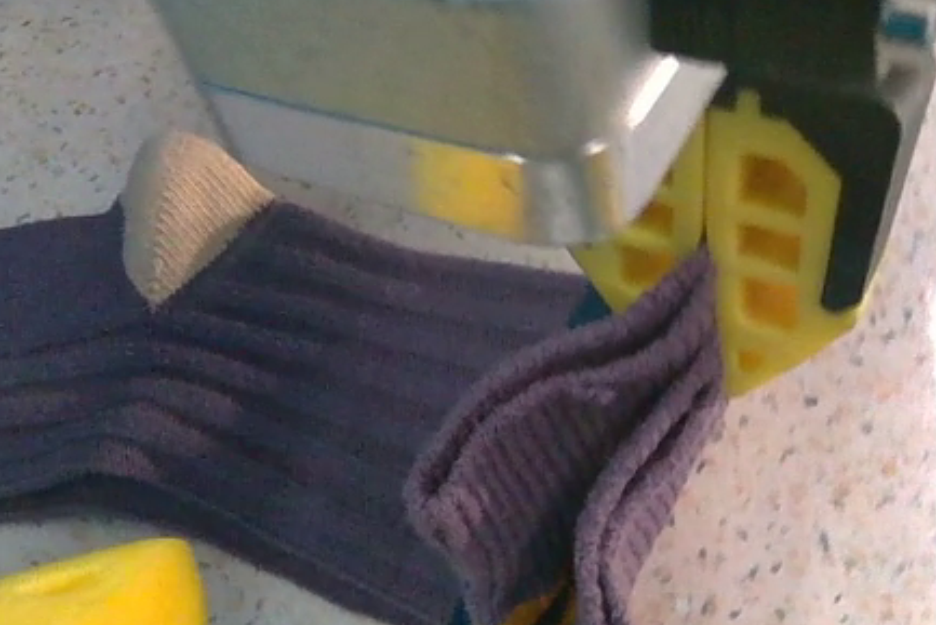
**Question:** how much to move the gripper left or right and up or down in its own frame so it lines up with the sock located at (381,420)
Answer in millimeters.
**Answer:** 51 millimeters to the left, 51 millimeters down.

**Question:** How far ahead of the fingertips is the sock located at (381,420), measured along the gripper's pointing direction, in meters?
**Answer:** 0.101 meters.

